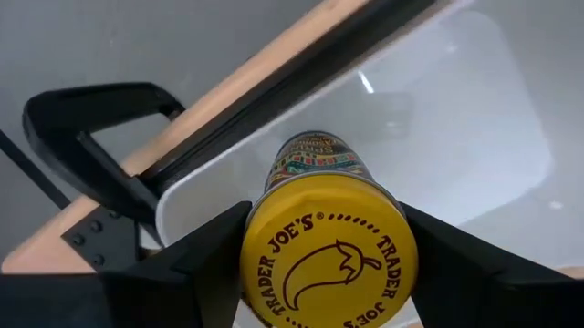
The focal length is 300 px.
the yellow-lidded jar seen at (328,251)–point (460,57) distance: 0.148 metres
depth reading for the yellow-lidded jar seen at (328,251): 0.076 metres
depth excess of point (457,71) over point (139,267): 0.106 metres
viewer distance to point (460,57): 0.165 metres
